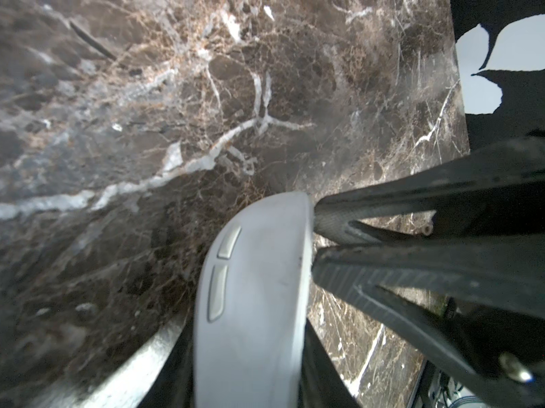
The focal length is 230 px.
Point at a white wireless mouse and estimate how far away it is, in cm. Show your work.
Location: (231, 315)
Opposite edges: (196, 295), (307, 305)
Apparent size = √((307 - 196)² + (305 - 295)²) = 111 px
Physical size ≈ 3.5 cm
Depth = focal length × physical size / apparent size = 230 × 3.5 / 111 = 7.3 cm
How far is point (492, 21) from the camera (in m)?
0.354
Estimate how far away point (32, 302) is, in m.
0.074
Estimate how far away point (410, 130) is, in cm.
22.5
